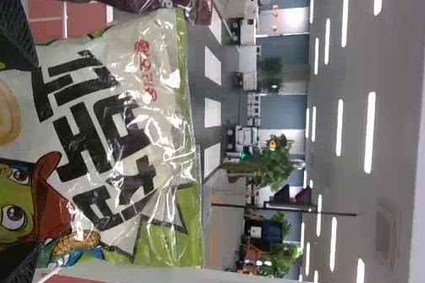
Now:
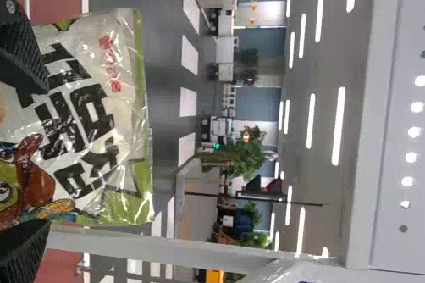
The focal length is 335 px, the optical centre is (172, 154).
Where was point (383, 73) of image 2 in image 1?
out of view
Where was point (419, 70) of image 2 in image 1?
out of view
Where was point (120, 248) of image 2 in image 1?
[161, 280]
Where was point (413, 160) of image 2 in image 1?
out of view
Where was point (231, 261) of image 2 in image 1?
out of view
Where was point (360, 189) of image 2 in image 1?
[419, 221]
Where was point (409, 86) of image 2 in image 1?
out of view
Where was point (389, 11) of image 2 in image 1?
out of view
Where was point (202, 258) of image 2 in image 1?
out of view
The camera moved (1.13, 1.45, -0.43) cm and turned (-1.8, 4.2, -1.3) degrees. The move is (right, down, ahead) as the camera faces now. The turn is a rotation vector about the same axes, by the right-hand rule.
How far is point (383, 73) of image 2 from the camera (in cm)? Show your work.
Same point in image 1: out of view, so can't triangulate
Depth ≈ 20.7 cm
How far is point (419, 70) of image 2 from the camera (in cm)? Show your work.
Same point in image 1: out of view, so can't triangulate
Depth ≈ 20.6 cm
